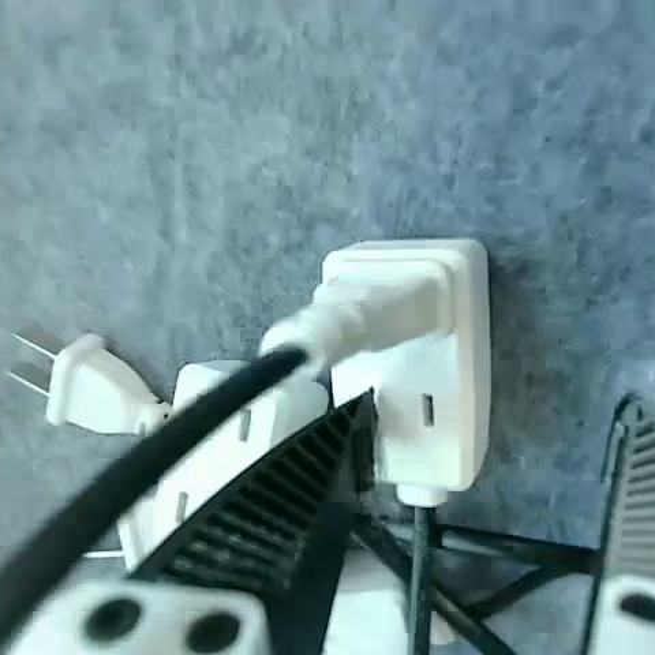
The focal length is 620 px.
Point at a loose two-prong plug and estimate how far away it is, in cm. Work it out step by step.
Position in the image: (82, 385)
Endpoints: (48, 420), (113, 355)
Span in pixels = √((113 - 48)² + (420 - 355)²) = 92 px
Physical span ≈ 2.3 cm
Distance = focal length · physical span / span in pixels = 620 · 2.3 / 92 = 15.5 cm
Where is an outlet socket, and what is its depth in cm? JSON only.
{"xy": [426, 370], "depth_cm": 11.7}
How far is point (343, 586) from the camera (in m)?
0.145
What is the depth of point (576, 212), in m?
0.121
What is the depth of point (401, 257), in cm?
11.1
